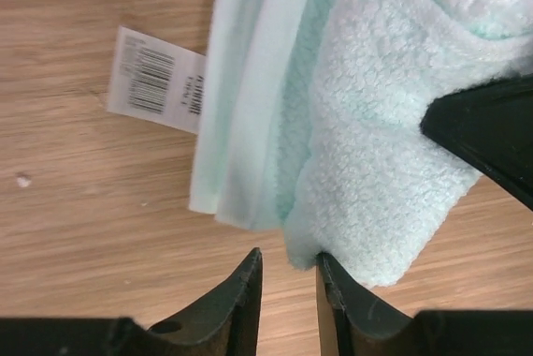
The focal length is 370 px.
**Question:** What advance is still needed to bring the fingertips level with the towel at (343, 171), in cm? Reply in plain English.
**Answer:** The gripper's remaining advance to be level with the towel at (343, 171) is 1.7cm.

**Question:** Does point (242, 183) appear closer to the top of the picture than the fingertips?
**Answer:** Yes.

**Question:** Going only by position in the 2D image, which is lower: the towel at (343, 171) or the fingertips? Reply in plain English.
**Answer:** In the 2D image, the fingertips appear lower than the towel at (343, 171).

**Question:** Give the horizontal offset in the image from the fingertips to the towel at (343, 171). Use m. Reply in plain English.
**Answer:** Measured sideways from the fingers, the position of the towel at (343, 171) is 0.020m right.

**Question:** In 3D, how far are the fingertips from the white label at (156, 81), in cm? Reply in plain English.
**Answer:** Measured at the fingertips, my distance to the white label at (156, 81) is 8.6cm.

